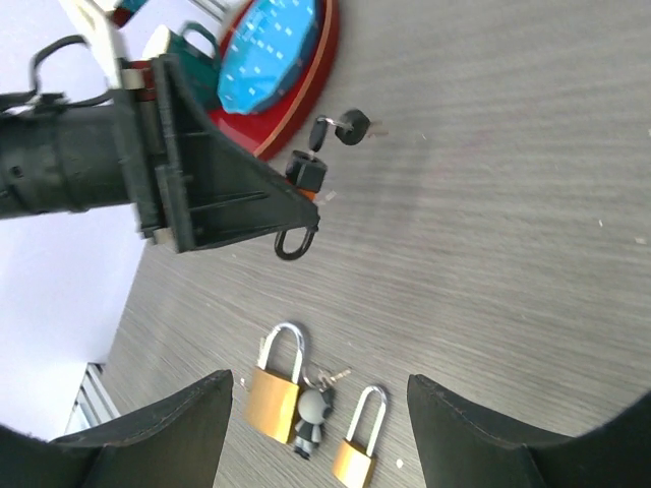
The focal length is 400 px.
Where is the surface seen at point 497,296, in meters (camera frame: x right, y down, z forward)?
(0.110, 0.034, 0.255)

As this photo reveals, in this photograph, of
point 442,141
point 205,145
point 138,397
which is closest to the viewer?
point 205,145

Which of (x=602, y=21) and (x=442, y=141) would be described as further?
(x=442, y=141)

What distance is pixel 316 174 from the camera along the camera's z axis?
23.5cm

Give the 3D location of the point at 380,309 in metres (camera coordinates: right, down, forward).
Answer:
(0.043, 0.052, 0.316)

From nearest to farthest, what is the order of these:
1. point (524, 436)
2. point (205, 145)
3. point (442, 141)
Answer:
point (524, 436), point (205, 145), point (442, 141)

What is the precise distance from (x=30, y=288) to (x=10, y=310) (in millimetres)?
40

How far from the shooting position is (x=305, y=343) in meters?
0.372

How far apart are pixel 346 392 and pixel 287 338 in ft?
0.280

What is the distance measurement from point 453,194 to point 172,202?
0.187 metres

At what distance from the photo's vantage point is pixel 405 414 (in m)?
0.293

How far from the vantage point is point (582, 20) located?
0.770 ft

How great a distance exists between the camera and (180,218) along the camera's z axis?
204 mm

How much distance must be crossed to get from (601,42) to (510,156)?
0.253ft

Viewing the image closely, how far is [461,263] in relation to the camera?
274 mm

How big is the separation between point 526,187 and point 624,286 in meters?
0.077

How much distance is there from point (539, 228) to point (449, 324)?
0.285ft

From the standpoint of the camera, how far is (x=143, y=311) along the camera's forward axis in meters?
0.620

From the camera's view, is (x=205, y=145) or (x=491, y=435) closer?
(x=491, y=435)

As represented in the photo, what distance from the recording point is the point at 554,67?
0.796 ft

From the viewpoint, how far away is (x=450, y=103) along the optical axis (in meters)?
0.290

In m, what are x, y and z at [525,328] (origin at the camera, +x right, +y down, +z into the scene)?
(0.121, 0.052, 0.242)

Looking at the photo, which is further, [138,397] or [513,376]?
[138,397]
